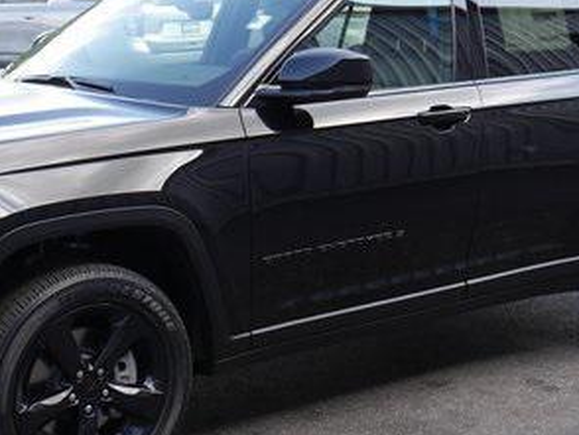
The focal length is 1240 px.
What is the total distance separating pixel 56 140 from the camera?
384 centimetres

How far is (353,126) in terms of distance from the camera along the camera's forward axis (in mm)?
4518

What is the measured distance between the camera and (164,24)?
489 centimetres

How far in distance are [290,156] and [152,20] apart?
3.28 ft

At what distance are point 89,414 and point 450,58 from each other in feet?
6.70

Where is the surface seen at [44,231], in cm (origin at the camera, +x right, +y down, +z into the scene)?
(-75, 4, 376)

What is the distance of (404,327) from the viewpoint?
4.89 metres

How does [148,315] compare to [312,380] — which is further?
[312,380]

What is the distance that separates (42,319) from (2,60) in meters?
14.4

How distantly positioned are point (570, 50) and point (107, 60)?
79.9 inches

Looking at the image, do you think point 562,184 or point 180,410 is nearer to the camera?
point 180,410

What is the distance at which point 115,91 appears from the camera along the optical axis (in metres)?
4.54

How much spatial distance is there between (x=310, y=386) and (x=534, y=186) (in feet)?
4.11

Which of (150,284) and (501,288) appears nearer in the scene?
(150,284)

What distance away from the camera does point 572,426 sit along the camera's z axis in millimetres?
4926

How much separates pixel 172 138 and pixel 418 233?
1169mm

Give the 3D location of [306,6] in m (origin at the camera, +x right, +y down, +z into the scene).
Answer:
(0.06, -0.77, 4.53)

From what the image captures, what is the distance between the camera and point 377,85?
469 centimetres

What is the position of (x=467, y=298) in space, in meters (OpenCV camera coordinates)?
(0.71, 0.32, 5.06)

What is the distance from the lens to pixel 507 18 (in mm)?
5183

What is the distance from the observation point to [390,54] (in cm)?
478
